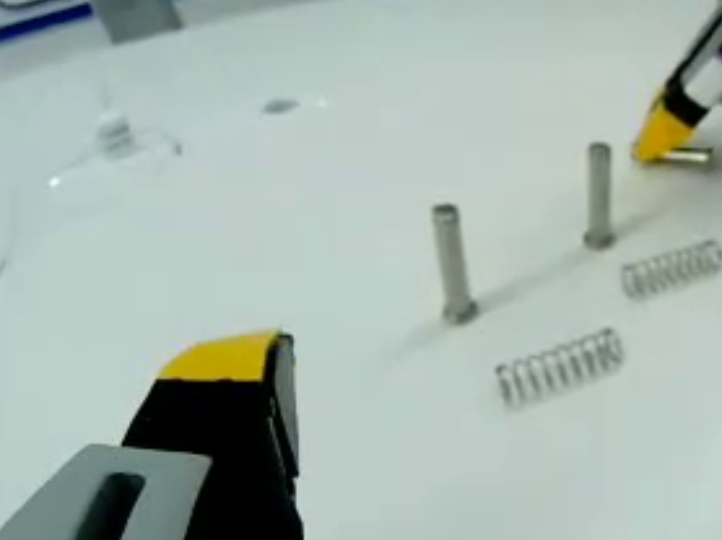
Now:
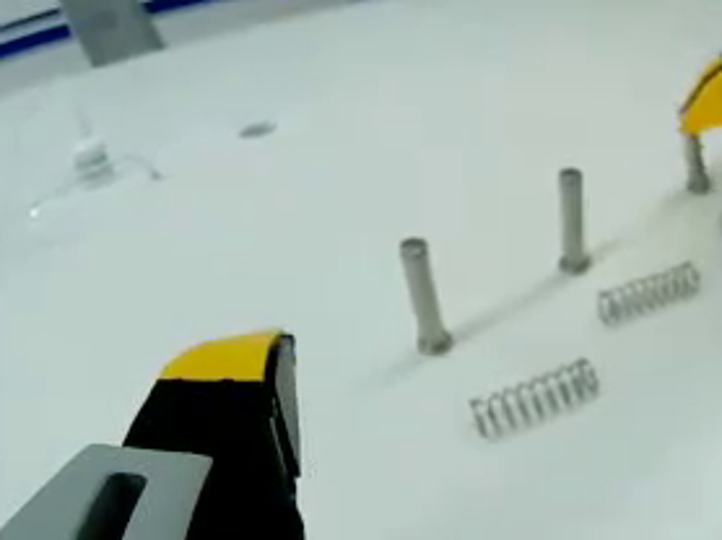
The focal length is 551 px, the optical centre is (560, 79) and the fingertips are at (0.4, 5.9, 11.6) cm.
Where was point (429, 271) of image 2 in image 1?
[459, 237]
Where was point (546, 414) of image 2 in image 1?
[571, 383]
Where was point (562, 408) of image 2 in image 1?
[586, 378]
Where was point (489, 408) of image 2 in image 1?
[515, 375]
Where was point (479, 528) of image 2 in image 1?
[499, 497]
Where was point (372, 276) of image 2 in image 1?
[395, 249]
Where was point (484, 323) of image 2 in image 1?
[509, 293]
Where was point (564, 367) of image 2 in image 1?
[590, 335]
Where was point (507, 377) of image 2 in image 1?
[532, 345]
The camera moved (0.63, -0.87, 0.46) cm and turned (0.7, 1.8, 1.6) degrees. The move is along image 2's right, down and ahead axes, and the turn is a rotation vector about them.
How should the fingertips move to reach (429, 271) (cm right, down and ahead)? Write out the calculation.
Same point in image 1: (459, 237)
Lens distortion: too large to triangulate
Depth by eye ≈ 21.1 cm
Right of the camera ≈ -5.3 cm
Down from the camera ≈ 7.8 cm
Offset = (right, down, depth) − fingertips = (-5.3, 7.8, 21.1) − (0.4, 5.9, 11.6) = (-5.7, 1.9, 9.5) cm
Is that point where the fingertips would close? no
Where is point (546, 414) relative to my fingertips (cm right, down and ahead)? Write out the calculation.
Same point in image 1: (571, 383)
Lens distortion: too large to triangulate
Depth by eye ≈ 18.9 cm
Right of the camera ≈ -0.5 cm
Down from the camera ≈ 13.3 cm
Offset = (right, down, depth) − fingertips = (-0.5, 13.3, 18.9) − (0.4, 5.9, 11.6) = (-0.9, 7.4, 7.3) cm
Is that point where the fingertips would close? no
